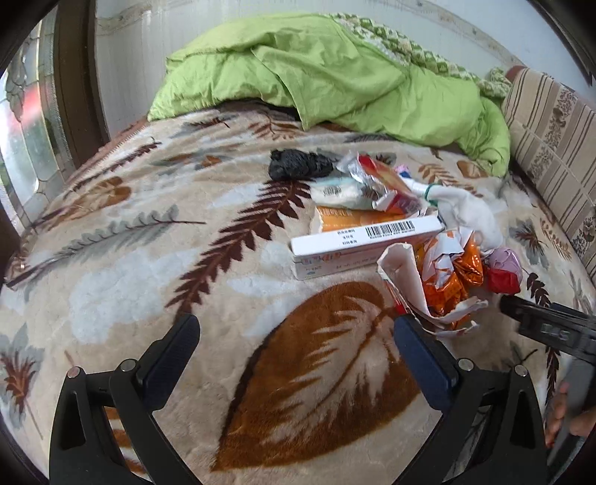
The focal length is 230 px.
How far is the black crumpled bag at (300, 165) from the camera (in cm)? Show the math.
True size ≈ 3.7 cm
Edges: (300, 150), (301, 180)
Size in the image = √((301 - 300)² + (180 - 150)²) = 30 px
Distance from the camera = focal length × true size / size in the image = 230 × 3.7 / 30 = 28.4 cm
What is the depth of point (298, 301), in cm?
16.5
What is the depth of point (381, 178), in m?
0.179
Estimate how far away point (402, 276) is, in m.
0.146
